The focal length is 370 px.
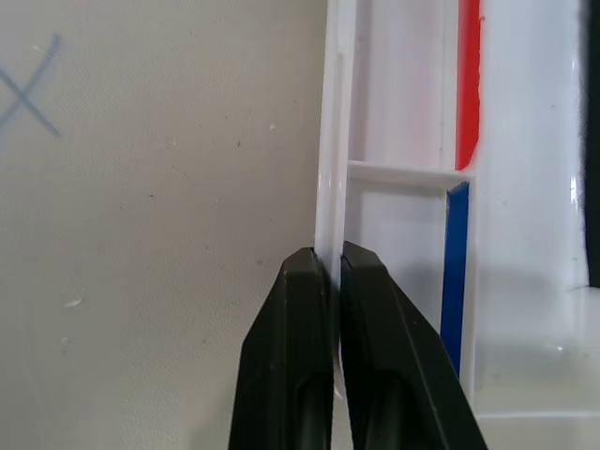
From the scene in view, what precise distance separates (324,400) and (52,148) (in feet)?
0.345

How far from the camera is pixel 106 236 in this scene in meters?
0.109

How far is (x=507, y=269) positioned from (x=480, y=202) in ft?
0.075

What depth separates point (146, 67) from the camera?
114 millimetres

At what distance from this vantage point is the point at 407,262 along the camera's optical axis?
0.111 metres

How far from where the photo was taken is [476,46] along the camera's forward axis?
0.387ft

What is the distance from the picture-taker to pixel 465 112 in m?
0.115

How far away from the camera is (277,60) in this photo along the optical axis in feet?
0.388

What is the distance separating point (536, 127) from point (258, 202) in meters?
0.092

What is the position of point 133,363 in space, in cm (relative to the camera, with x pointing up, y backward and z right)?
(-4.0, -10.6, -4.6)

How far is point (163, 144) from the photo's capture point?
11.3cm

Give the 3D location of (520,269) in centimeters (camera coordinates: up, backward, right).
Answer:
(-1.4, -11.5, 7.1)

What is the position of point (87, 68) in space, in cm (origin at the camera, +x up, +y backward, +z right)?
(4.8, -11.2, -6.3)

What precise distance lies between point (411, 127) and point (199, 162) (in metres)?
0.066

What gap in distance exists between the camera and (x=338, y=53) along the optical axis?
0.099 meters

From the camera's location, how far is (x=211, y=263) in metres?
0.111

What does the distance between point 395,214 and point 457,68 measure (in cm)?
5.1

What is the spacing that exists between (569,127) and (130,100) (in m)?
0.138
